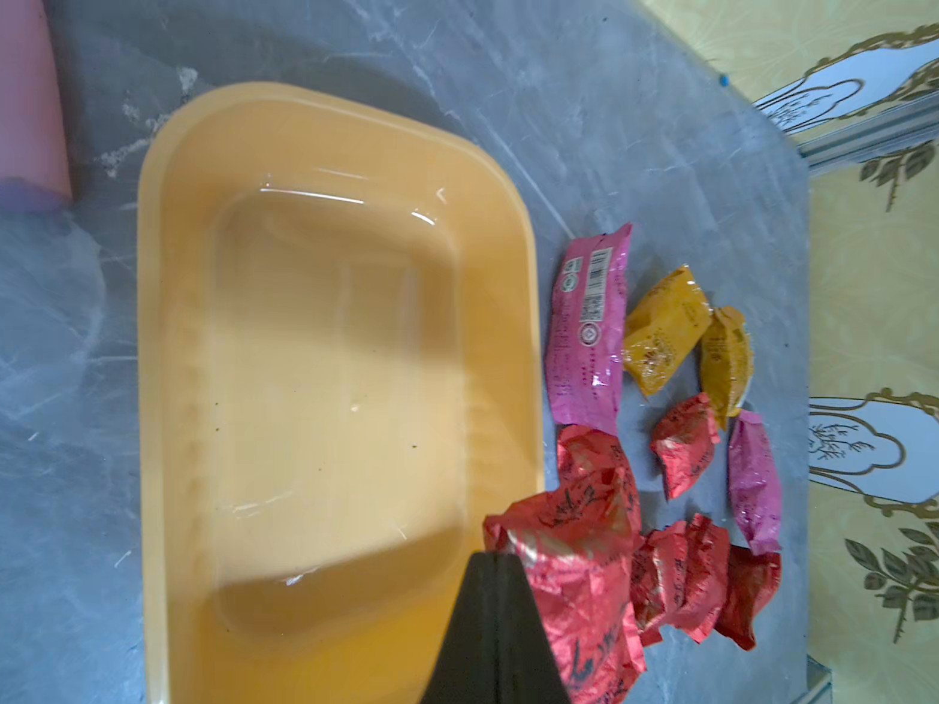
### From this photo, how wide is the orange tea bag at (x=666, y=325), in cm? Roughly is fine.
6 centimetres

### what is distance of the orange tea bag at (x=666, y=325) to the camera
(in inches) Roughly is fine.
13 inches

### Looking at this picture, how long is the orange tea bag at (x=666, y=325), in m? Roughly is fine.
0.10 metres

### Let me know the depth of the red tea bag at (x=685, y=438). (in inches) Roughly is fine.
14 inches

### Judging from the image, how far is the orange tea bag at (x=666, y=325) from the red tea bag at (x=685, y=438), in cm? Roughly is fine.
10 centimetres

